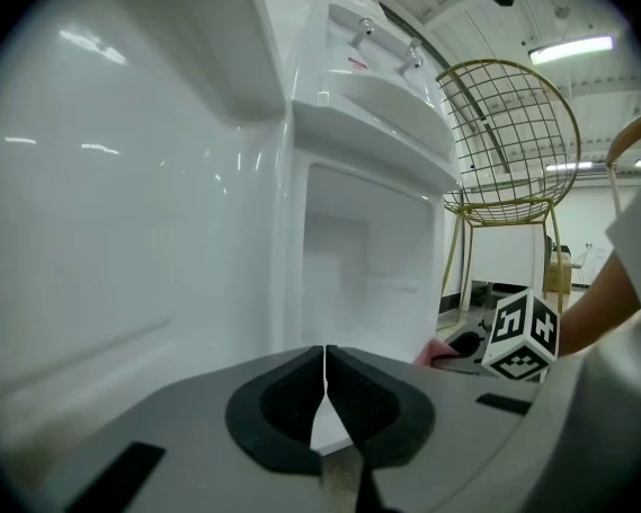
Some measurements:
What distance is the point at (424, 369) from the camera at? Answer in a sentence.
Along the camera's viewing axis, the point at (424, 369) is 65 mm out.
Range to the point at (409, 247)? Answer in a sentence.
In camera coordinates, the point at (409, 247) has a depth of 298 mm.
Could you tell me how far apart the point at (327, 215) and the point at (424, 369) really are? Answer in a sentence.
The 3D distance between the point at (327, 215) and the point at (424, 369) comes to 318 mm.
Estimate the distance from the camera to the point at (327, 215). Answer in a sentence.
The point at (327, 215) has a depth from the camera of 349 mm.
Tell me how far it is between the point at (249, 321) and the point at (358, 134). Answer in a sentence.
distance from the point at (249, 321) to the point at (358, 134) is roughly 198 mm
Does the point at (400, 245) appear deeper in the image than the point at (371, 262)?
Nope.
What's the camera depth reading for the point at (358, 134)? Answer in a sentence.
The picture puts the point at (358, 134) at a depth of 154 mm.
